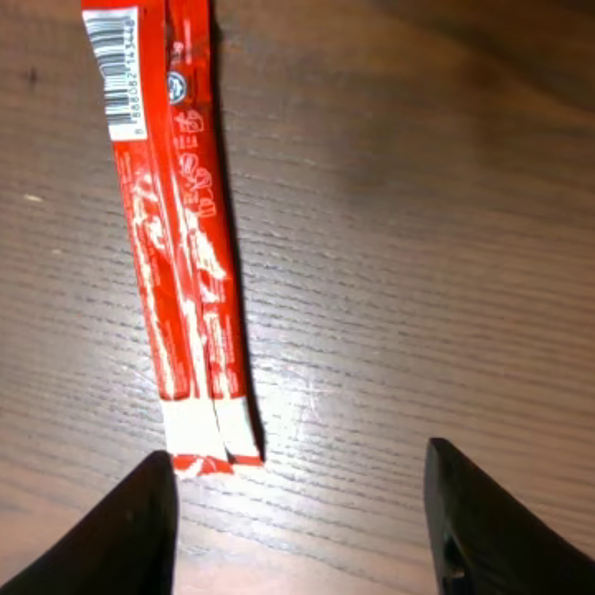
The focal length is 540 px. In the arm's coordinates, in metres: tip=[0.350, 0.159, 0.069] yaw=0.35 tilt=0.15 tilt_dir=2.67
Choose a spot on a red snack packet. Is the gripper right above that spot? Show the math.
Red snack packet: at (151, 33)
Going straight down, the gripper lands at: (315, 327)
Offset right in the picture ≈ -0.043 m
Offset up in the picture ≈ 0.084 m
Picture right, in the arm's axes = (cos(yaw), sin(yaw)) = (cos(0.35), sin(0.35)) = (0.939, 0.343)
Picture up, in the arm's axes = (-sin(yaw), cos(yaw)) = (-0.343, 0.939)
Move = offset right × picture right + offset up × picture up = -0.043 × (0.939, 0.343) + 0.084 × (-0.343, 0.939) = (-0.069, 0.064) m
Goal = tip + move = (0.350, 0.159) + (-0.069, 0.064) = (0.281, 0.223) m
Distance to move = √((-0.069)² + 0.064²) = 0.094 m
Lined up (within 0.02 m)? 0.094 ≥ 0.02, so no
